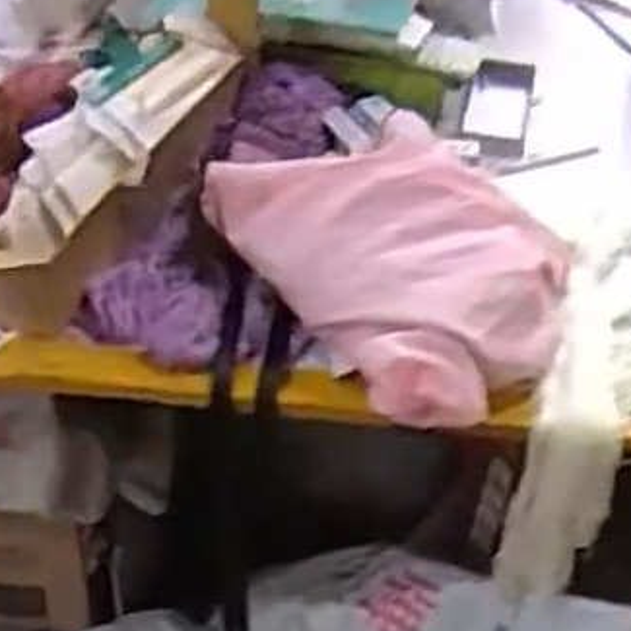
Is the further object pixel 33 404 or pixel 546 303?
pixel 33 404

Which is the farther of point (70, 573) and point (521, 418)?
point (70, 573)

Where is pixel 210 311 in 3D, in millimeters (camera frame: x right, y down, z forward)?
(-93, -4, 1149)

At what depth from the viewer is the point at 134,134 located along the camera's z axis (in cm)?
126.8

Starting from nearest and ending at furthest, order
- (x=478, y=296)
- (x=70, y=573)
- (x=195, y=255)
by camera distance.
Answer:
(x=478, y=296) → (x=195, y=255) → (x=70, y=573)

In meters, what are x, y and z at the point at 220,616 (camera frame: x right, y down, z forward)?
(-0.109, 0.349, 1.518)

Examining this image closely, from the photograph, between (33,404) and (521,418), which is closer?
(521,418)

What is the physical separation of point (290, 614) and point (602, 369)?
18.78 inches

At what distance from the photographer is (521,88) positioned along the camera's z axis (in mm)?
1527

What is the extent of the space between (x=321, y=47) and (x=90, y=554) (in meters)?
0.609

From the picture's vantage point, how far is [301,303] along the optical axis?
114.1 cm

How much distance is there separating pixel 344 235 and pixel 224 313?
131 millimetres

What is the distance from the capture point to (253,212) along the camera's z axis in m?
1.154

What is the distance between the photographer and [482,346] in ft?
3.553

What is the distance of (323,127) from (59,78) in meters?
0.287

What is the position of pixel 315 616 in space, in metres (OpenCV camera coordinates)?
(0.001, 0.321, 1.387)

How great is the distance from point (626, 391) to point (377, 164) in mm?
305

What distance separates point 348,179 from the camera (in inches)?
46.33

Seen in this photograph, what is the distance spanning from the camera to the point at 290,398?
1111mm

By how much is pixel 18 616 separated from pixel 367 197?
66.6 cm

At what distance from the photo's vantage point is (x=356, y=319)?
1111 mm

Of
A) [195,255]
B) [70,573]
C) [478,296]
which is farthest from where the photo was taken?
[70,573]

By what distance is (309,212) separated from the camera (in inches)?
45.14
